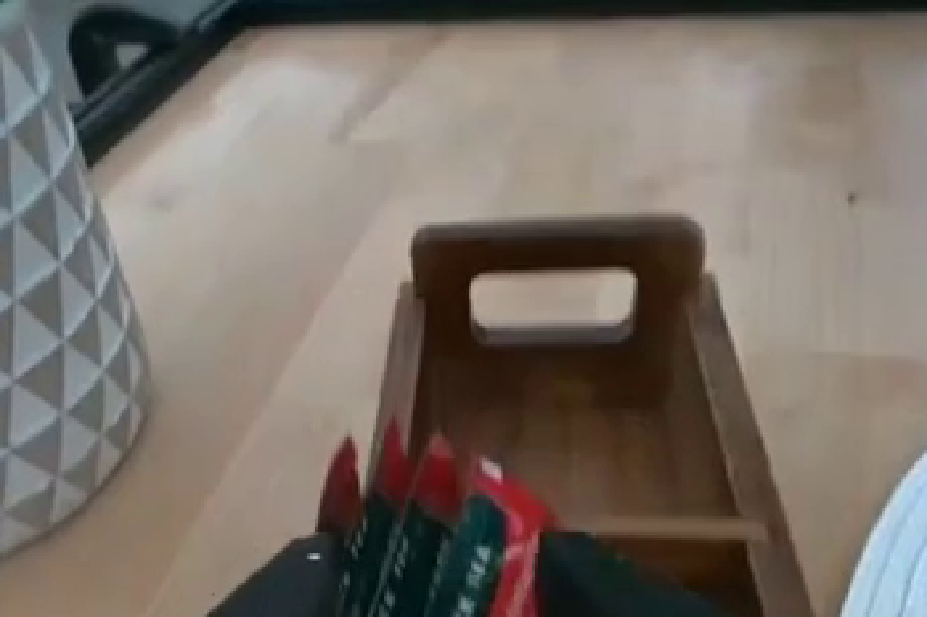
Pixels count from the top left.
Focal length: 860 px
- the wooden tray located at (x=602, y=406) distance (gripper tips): 14.0 centimeters
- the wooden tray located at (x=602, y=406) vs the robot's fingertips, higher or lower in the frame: higher
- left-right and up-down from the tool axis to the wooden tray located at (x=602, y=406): 5.9 centimeters to the right, then 2.6 centimeters down
